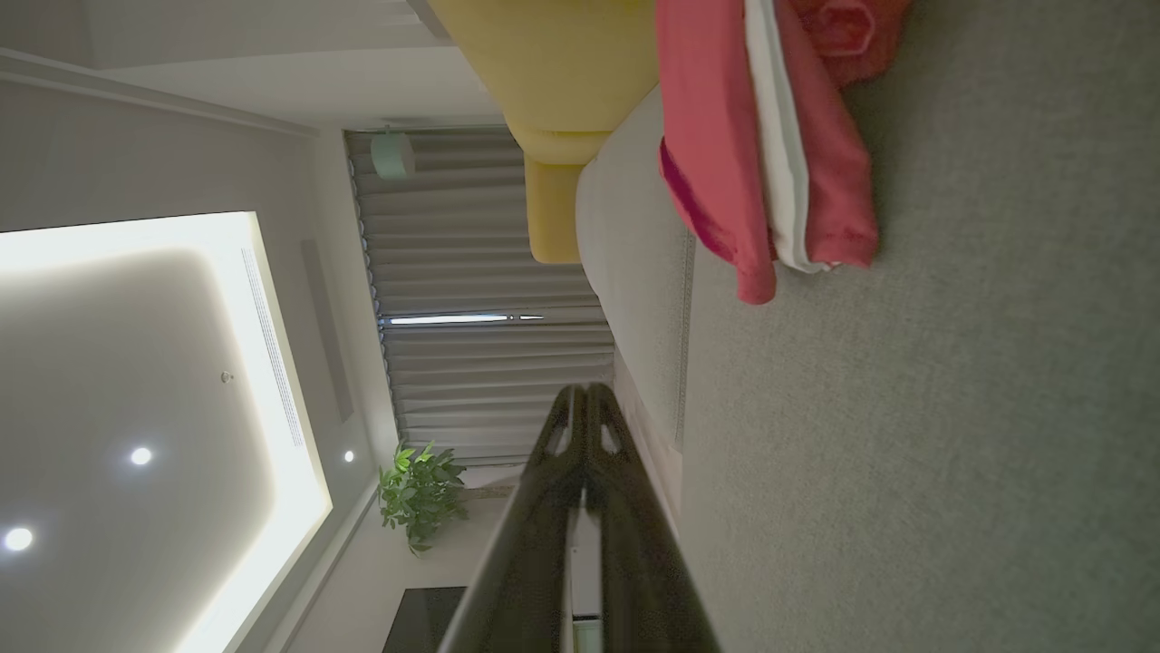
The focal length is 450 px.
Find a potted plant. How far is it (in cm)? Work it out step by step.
Position in the image: (422, 495)
Opposite edges: (419, 451), (425, 550)
Apparent span = √((425 − 419)² + (550 − 451)²) = 99 px
True span ≈ 74.9 cm
Depth = focal length × true span ÷ apparent span = 450 × 74.9 ÷ 99 = 340.5 cm
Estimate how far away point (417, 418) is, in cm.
411.5
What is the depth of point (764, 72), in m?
0.141
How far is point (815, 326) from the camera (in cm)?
19.3
